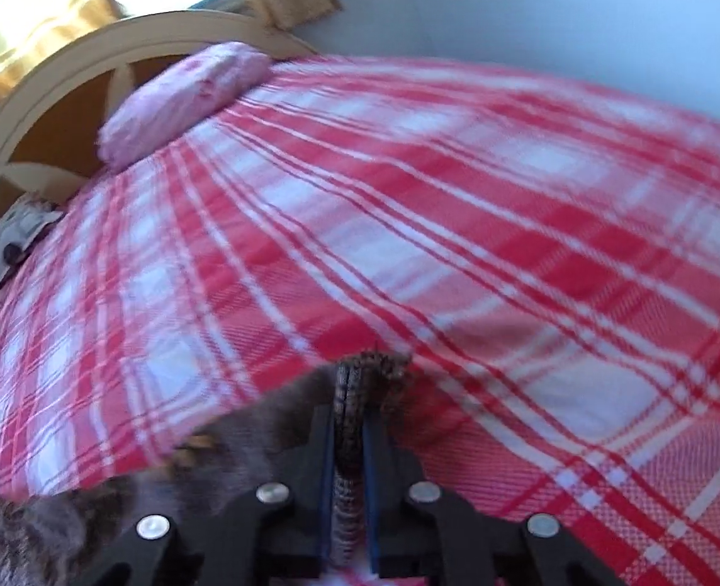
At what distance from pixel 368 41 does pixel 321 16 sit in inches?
9.49

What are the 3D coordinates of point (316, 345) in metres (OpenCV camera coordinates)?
(-0.024, 0.028, 0.207)

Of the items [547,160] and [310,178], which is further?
[310,178]

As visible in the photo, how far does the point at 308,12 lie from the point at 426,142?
132.5 centimetres

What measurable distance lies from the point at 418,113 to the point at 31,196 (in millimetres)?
1264

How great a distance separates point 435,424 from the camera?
0.153 metres

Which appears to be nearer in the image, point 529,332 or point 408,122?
point 529,332

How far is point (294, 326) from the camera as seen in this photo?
22.3cm

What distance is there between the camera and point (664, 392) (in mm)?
119

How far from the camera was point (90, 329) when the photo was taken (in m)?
0.332

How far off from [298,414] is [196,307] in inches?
6.79

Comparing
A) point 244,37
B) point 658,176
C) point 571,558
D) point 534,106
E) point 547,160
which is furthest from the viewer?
point 244,37

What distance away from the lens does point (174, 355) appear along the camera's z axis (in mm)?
247

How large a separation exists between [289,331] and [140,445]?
0.404ft

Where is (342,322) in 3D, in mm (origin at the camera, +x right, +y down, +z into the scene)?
(-10, 16, 211)

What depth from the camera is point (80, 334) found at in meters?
0.335

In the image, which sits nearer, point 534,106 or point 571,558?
point 571,558

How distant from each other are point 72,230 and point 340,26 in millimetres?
1262

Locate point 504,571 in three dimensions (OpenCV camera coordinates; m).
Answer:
(0.029, 0.054, 0.058)

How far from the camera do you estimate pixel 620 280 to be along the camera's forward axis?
16.4 cm

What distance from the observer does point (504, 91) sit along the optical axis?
0.351 metres

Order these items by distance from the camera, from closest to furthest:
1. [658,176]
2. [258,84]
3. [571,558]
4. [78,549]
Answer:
[571,558] → [78,549] → [658,176] → [258,84]

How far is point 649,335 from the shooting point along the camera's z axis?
139 mm
